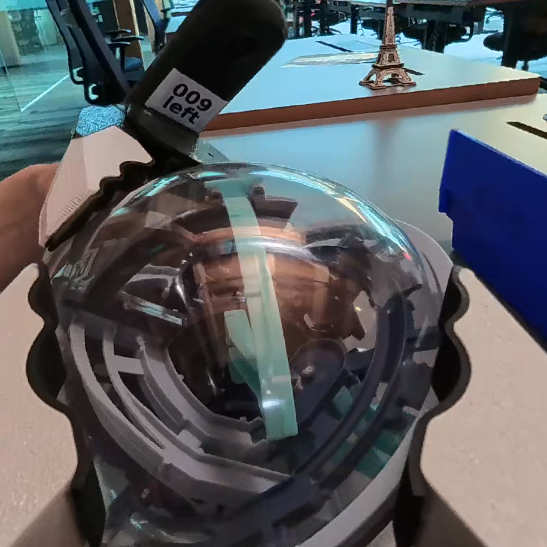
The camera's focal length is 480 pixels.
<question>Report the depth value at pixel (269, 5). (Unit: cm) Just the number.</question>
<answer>24.8</answer>
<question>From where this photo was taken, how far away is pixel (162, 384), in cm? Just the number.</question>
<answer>12.0</answer>
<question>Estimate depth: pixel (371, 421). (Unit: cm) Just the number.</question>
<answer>12.3</answer>
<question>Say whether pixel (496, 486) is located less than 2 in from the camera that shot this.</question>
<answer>no</answer>
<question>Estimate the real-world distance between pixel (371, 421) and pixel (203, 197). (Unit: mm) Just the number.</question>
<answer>79</answer>
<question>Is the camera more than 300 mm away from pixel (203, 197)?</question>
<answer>no</answer>
